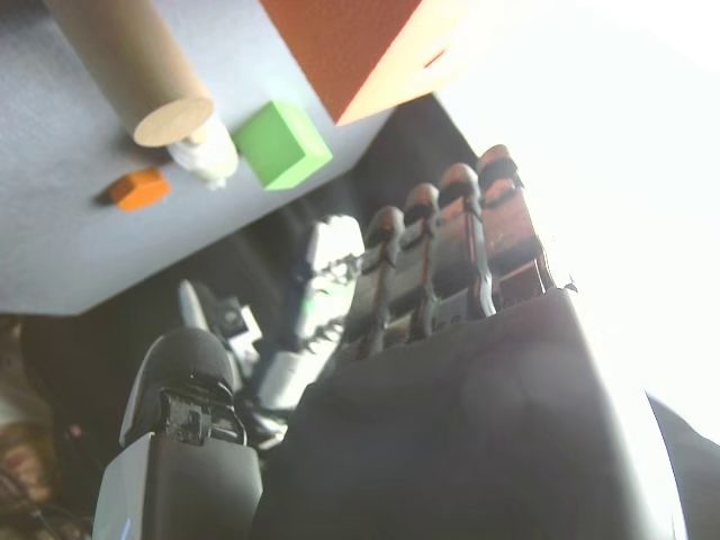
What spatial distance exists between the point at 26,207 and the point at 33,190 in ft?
0.09

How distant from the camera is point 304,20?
0.20 m

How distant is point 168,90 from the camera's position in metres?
0.15

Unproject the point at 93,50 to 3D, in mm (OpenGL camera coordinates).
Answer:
(-121, 99, -150)

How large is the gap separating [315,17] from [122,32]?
8.9cm

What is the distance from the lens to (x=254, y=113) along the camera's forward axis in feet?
1.22

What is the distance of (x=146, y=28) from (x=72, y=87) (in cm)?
9.8

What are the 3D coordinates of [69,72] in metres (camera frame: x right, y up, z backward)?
(-0.174, 0.119, -0.199)

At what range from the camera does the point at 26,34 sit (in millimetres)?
165

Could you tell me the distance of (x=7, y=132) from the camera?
209mm

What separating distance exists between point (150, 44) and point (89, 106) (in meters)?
0.12

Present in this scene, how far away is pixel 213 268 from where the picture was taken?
2.543ft

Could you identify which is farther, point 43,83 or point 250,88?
point 250,88

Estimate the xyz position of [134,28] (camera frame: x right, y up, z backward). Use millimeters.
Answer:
(-105, 108, -151)

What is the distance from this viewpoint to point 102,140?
26.9cm

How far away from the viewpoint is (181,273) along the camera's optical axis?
0.75 metres

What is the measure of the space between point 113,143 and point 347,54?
0.21 metres

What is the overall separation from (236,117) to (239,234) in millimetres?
475

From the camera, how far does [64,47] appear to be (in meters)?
0.18
